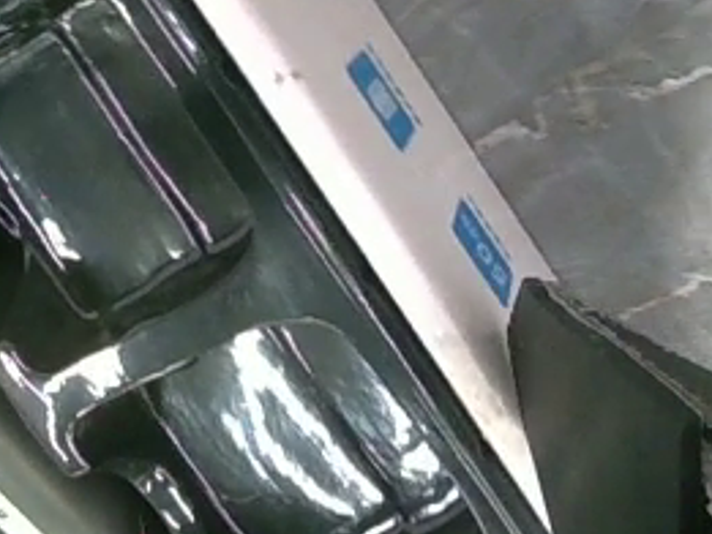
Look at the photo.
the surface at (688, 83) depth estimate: 7.4 inches.
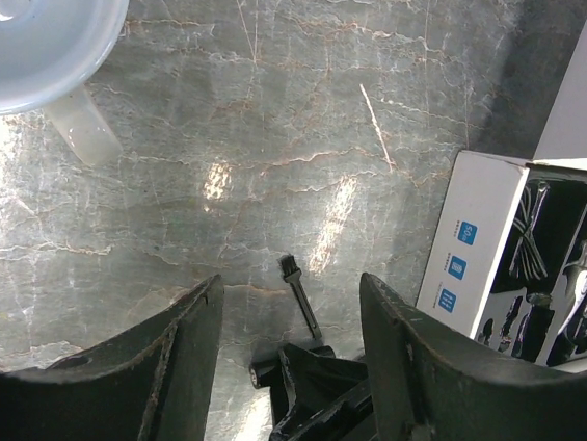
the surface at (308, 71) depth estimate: 9.8 inches.
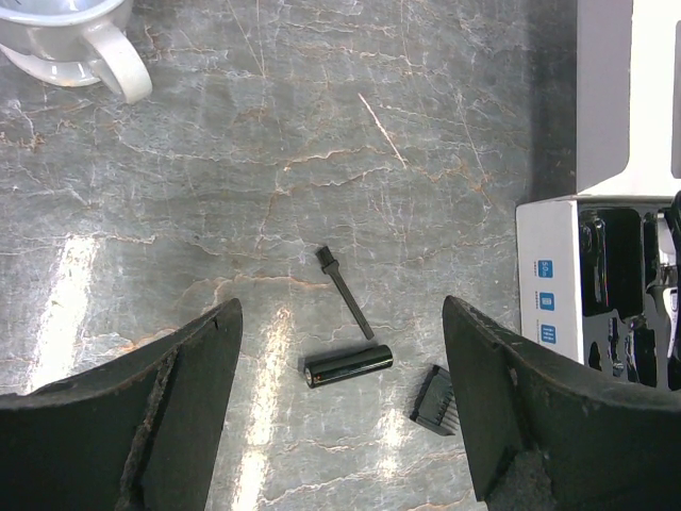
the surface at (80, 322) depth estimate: 9.5 inches.
